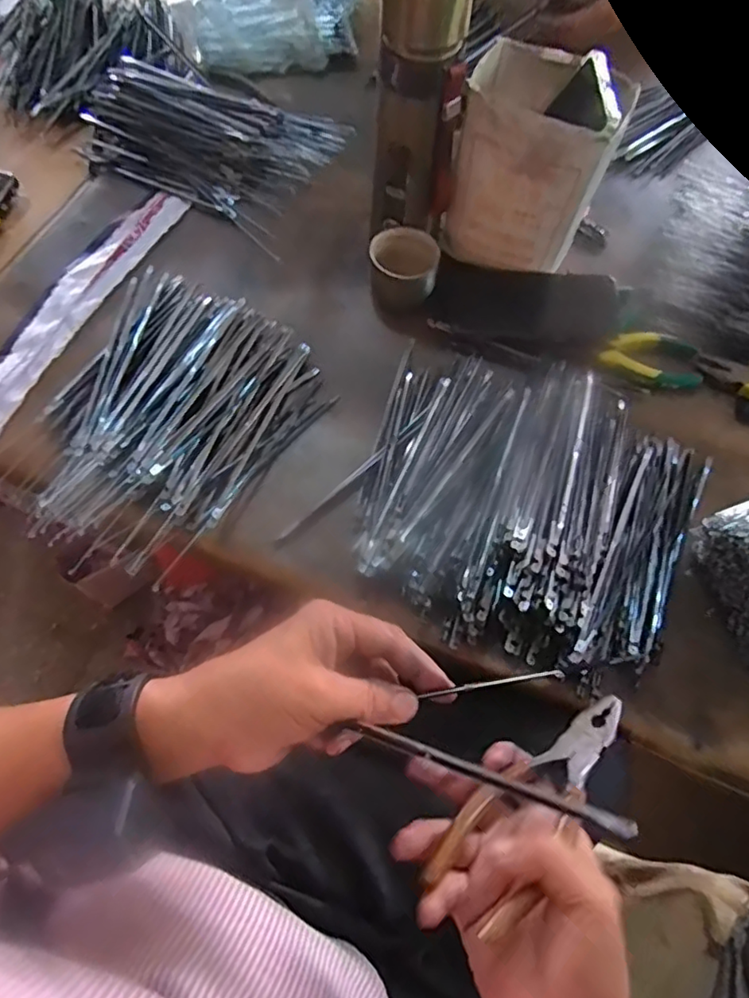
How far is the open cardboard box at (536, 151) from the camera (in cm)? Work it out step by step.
Edge pixels: (558, 49), (517, 271)
Real span ≈ 20.2 cm
Apparent span = √((558 − 517)² + (271 − 49)²) = 226 px
Focal length ≈ 580 px
Distance from the camera = focal length × real span / apparent span = 580 × 20.2 / 226 = 51.8 cm
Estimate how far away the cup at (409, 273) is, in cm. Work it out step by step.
Edge pixels: (404, 227), (404, 310)
Real span ≈ 7.9 cm
Apparent span = 310 − 227 = 83 px
Distance from the camera = focal length × real span / apparent span = 580 × 7.9 / 83 = 55.2 cm
